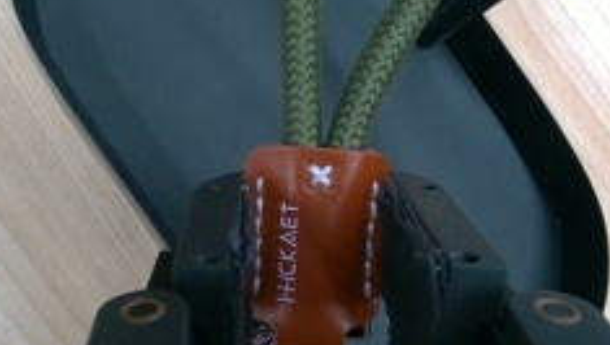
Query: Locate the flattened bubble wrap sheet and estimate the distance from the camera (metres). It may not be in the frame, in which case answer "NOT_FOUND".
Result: NOT_FOUND
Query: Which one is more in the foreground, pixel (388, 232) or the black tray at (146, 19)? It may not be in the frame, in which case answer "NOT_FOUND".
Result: pixel (388, 232)
